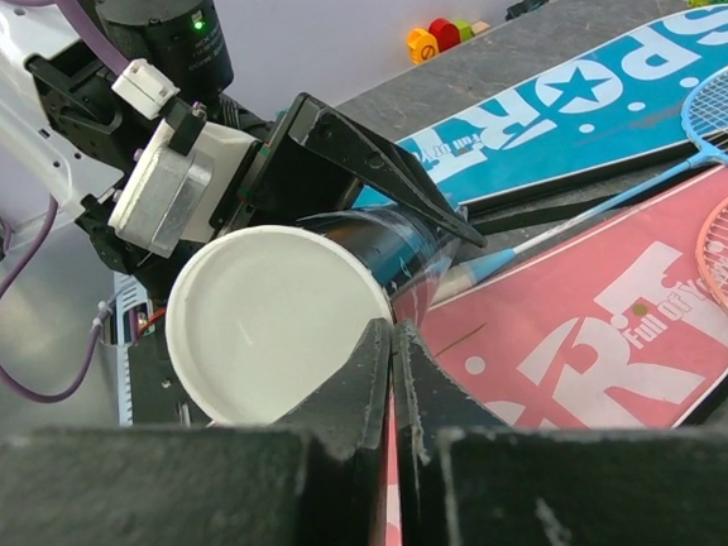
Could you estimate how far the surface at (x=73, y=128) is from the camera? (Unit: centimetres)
Roughly 35.7 centimetres from the viewpoint.
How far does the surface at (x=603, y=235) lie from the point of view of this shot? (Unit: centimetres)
I'd say 47.4 centimetres.
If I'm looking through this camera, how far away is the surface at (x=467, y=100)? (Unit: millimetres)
It's about 705 millimetres away.
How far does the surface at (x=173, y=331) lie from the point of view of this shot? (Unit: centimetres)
It's about 16.1 centimetres away.
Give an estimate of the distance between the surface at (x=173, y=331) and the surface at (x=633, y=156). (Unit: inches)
approx 19.7 inches
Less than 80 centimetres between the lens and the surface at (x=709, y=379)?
yes
